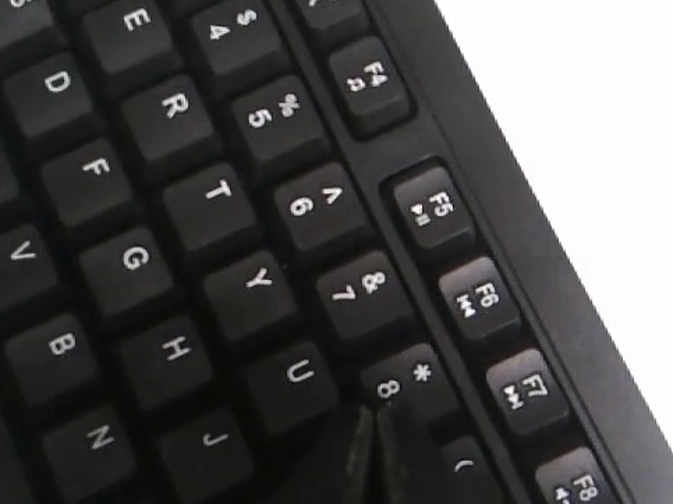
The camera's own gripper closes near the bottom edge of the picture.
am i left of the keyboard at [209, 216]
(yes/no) No
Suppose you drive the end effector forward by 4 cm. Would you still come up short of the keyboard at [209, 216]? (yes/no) No
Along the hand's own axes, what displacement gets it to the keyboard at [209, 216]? 3.1 cm to the left, 4.3 cm up, 2.7 cm forward
